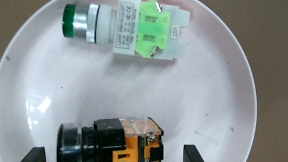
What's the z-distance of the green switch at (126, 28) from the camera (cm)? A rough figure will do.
15 cm
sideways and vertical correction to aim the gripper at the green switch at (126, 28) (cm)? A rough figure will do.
right: 1 cm and up: 9 cm
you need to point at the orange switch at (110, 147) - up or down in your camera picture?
up
